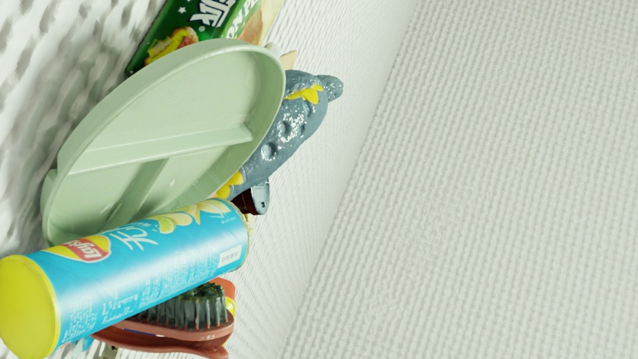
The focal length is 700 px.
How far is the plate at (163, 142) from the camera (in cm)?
55.6
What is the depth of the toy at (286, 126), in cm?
82.5
